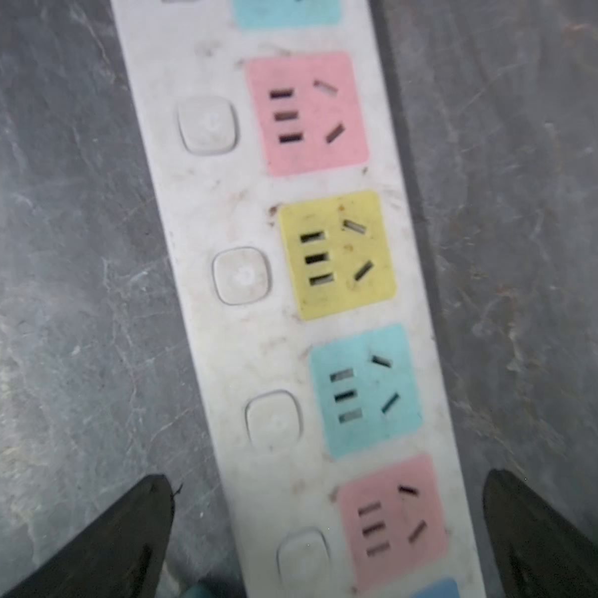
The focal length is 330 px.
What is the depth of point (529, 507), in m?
0.078
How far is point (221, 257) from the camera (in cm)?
9.8
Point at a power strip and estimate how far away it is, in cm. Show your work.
Location: (259, 92)
Edge pixels: (185, 320), (421, 274)
Apparent size = sqrt((421 - 185)**2 + (320 - 274)**2) = 240 px
True size ~ 7.6 cm
Distance = focal length * true size / apparent size = 330 * 7.6 / 240 = 10.4 cm
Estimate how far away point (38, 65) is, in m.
0.114
